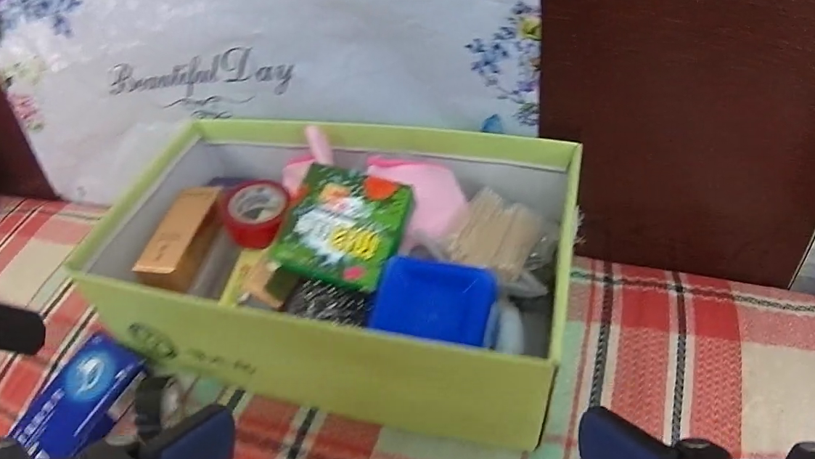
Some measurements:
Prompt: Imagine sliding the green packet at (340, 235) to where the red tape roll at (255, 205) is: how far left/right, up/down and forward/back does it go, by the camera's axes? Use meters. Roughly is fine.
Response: Left: 0.06 m / up: 0.03 m / forward: 0.06 m.

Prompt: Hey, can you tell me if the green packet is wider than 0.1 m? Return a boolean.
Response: False

